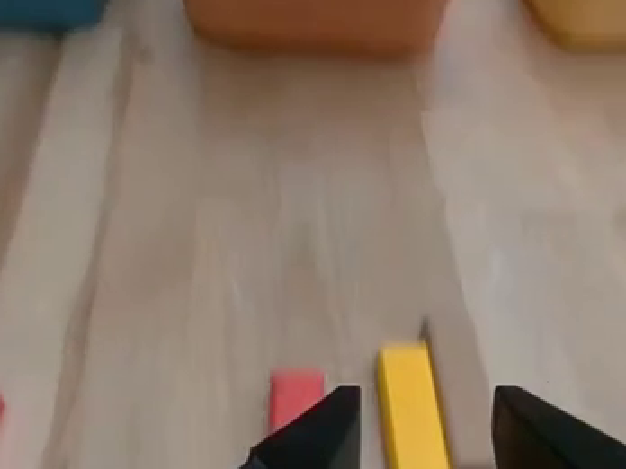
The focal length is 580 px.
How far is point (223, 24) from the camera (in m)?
0.406
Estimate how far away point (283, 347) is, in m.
0.282
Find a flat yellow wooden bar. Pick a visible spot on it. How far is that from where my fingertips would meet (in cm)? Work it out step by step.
Where the fingertips would meet: pixel (433, 406), depth ≈ 10.9 cm
Flat yellow wooden bar: pixel (414, 426), depth ≈ 25.0 cm
Ahead = object depth - fingertip depth = 25.0 - 10.9 = 14.1 cm
Right of the fingertips ≈ 0.6 cm
Down from the fingertips ≈ 3.3 cm
Distance = sqrt(ahead^2 + right^2 + down^2) = sqrt(14.1^2 + 0.6^2 + 3.3^2) = 14.5 cm
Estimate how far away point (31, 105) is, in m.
0.359
